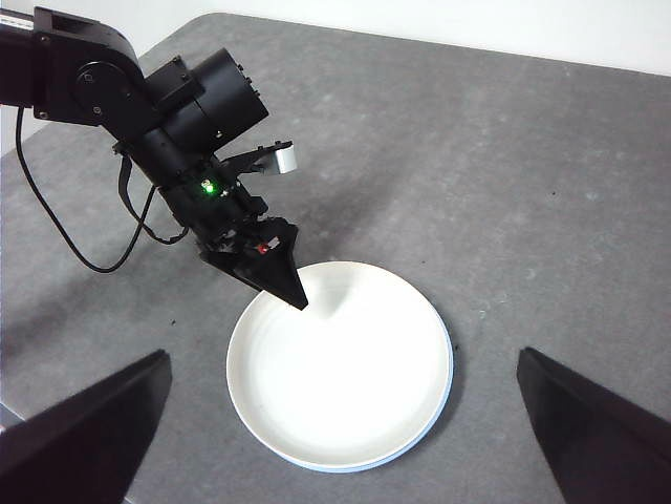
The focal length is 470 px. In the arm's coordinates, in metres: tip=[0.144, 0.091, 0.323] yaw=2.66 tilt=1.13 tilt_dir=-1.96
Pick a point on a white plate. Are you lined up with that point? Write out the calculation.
White plate: at (341, 383)
Spot straight below the gripper: below the image
Error right in the image ≈ -0.055 m
Error up in the image ≈ 0.146 m
Image right, in the arm's axes = (cos(yaw), sin(yaw)) = (cos(2.66), sin(2.66)) = (-0.886, 0.463)
Image up, in the arm's axes = (-sin(yaw), cos(yaw)) = (-0.463, -0.886)
Move = error right × image right + error up × image up = -0.055 × (-0.886, 0.463) + 0.146 × (-0.463, -0.886) = (-0.019, -0.155) m
New position = tip + move = (0.144, 0.091) + (-0.019, -0.155) = (0.125, -0.064) m
Length of the move = √((-0.019)² + (-0.155)²) = 0.156 m
Lined up (within 0.02 m)? 0.156 ≥ 0.02, so no
